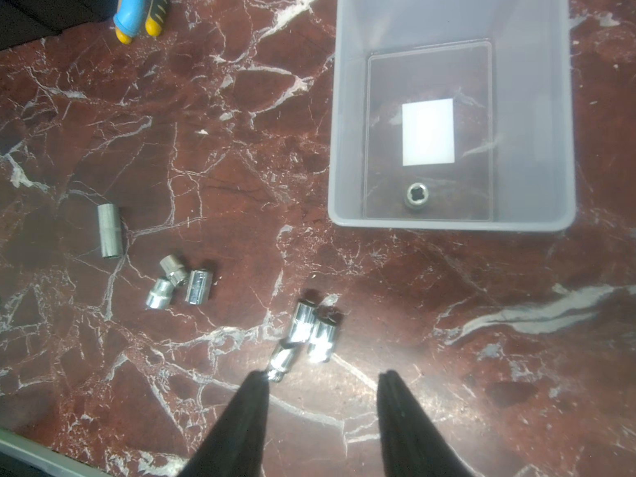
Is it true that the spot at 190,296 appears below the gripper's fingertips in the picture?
No.

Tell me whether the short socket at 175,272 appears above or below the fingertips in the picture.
In the picture, the short socket at 175,272 is above the fingertips.

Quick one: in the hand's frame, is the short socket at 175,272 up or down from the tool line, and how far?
Shift 5.1 cm down.

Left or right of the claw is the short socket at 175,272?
Left, no doubt.

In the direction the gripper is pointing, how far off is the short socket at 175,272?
Around 13.4 cm to go.

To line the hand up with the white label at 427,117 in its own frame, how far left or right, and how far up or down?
The gripper should go 7.8 cm right and 6.3 cm up.

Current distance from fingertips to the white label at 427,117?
It's 18.7 cm.

